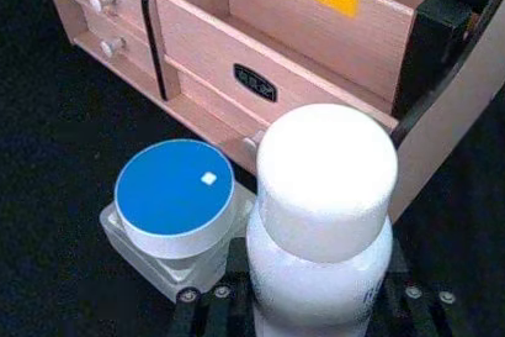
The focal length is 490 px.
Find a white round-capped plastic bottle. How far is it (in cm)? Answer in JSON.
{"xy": [320, 232], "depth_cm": 10.9}
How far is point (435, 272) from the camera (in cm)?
25.1
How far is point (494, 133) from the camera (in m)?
0.321
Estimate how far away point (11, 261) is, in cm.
24.8
